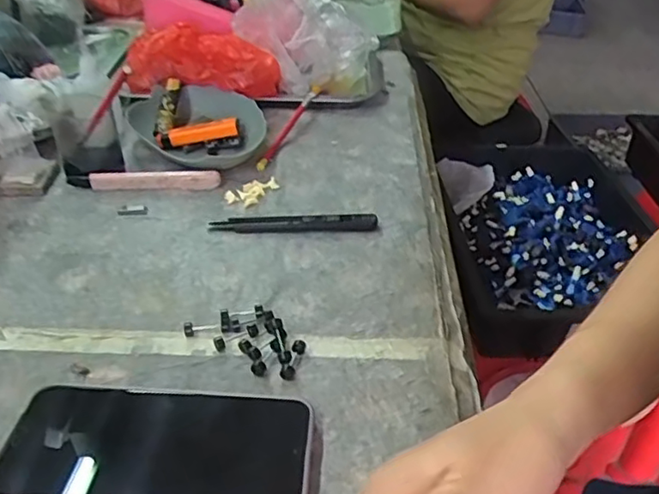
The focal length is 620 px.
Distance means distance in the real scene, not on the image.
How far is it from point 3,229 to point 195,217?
158mm

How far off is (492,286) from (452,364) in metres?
0.471

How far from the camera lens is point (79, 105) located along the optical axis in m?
0.610

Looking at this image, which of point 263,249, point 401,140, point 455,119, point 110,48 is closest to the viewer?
point 263,249

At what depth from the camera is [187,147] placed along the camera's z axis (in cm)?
61.9

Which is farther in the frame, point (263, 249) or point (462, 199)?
point (462, 199)

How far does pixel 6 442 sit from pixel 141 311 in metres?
0.123

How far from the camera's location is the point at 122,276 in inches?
18.68

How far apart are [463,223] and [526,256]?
111 mm

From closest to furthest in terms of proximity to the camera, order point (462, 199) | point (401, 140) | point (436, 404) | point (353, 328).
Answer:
point (436, 404)
point (353, 328)
point (401, 140)
point (462, 199)

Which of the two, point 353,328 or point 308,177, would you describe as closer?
point 353,328

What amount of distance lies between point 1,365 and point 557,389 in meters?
0.333

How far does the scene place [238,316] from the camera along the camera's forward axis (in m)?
0.427

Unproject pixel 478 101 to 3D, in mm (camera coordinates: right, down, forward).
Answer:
(283, -276, 1188)

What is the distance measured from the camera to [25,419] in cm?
34.7

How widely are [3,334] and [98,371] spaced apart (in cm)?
8.1

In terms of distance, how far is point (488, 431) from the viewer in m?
0.238

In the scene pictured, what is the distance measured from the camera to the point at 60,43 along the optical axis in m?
0.900

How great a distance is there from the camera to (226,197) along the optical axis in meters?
0.555

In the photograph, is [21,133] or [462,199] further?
[462,199]

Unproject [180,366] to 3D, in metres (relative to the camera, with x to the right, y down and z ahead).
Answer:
(-0.094, 0.076, 0.397)

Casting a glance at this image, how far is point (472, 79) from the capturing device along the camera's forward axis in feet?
3.836

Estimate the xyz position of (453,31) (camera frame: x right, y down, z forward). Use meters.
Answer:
(0.222, -0.387, 1.120)
